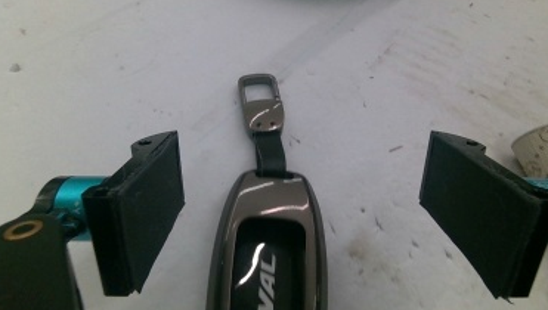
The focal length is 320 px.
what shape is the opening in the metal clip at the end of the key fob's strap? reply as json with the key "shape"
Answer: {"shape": "rectangular"}
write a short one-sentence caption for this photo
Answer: a shiny key fob with a metal clip lies on a white surface between two black gripper jaws.
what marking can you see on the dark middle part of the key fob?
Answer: pale letters reading "val"
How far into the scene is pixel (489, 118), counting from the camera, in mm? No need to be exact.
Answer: 177 mm
